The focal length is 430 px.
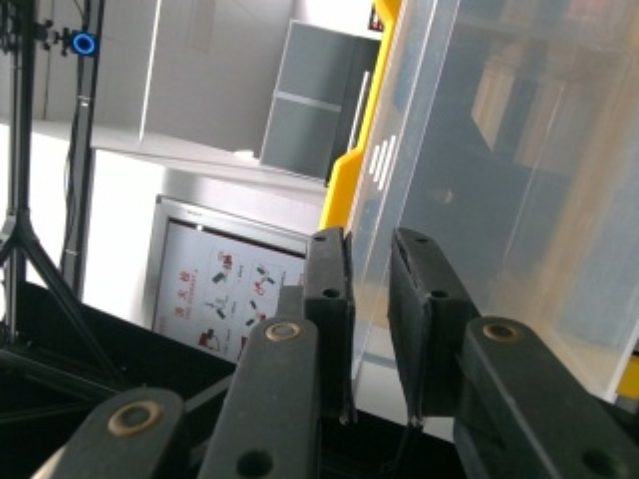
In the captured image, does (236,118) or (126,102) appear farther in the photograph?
(236,118)

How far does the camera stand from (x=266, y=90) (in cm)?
296.9

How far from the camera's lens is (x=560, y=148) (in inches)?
6.21

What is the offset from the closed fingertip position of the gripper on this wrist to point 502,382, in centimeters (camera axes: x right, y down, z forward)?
(1.3, 1.3, -5.4)

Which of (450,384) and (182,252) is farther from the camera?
(182,252)

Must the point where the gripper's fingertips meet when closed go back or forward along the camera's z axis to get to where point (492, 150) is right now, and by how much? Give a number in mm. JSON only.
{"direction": "forward", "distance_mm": 47}

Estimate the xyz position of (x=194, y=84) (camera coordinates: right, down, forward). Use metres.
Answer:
(-0.689, -0.856, 2.385)

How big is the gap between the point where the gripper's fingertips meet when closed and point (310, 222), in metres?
1.284

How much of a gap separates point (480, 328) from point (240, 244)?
141.5 centimetres

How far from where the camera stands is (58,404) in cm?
133.0

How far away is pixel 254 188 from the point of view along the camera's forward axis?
144.7 cm

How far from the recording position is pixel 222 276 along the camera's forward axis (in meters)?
1.488

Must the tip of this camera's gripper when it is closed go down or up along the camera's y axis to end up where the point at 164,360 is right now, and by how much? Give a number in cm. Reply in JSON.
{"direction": "down", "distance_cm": 37.8}

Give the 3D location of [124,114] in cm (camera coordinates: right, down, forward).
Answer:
(-91.6, -58.8, 203.0)

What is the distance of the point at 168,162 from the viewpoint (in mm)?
1560

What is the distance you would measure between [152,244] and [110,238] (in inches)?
6.80

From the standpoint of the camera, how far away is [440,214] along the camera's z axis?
16.5cm

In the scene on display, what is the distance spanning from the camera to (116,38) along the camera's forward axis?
1.904 meters

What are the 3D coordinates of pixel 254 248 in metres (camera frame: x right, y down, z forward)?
(-0.216, 0.030, 1.444)

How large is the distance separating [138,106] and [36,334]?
1.175m

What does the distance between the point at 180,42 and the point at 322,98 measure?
0.920 metres

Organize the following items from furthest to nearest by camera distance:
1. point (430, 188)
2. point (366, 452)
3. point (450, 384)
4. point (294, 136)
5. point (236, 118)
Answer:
point (236, 118), point (294, 136), point (366, 452), point (430, 188), point (450, 384)

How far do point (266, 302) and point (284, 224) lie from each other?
272 millimetres

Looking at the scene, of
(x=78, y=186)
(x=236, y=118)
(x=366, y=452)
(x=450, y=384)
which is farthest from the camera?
(x=236, y=118)

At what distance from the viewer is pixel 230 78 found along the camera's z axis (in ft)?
8.671

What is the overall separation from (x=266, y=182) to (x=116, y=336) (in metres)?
0.726

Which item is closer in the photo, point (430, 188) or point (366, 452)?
point (430, 188)
